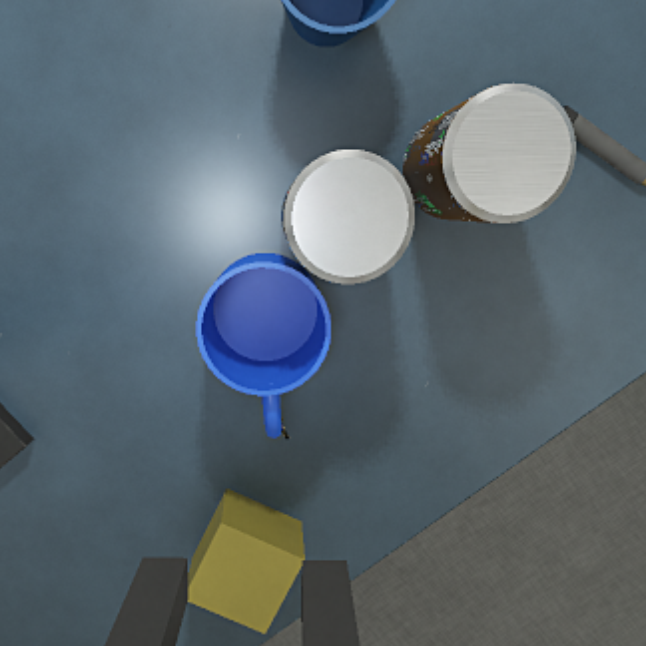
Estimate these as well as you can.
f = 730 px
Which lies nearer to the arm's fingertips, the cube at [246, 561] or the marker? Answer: The cube.
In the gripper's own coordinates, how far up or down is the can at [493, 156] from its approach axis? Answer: 11.1 centimetres up.
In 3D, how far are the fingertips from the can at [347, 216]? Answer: 23.4 centimetres.
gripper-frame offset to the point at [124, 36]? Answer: 9.4 centimetres to the left; 19.0 centimetres up; 33.4 centimetres forward.
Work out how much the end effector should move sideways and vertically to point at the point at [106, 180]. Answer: 11.0 centimetres to the left; 10.4 centimetres up.
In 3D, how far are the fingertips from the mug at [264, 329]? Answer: 33.4 centimetres.
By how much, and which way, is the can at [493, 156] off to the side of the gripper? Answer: 10.9 centimetres to the right.
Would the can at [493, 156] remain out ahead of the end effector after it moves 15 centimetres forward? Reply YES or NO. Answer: YES.
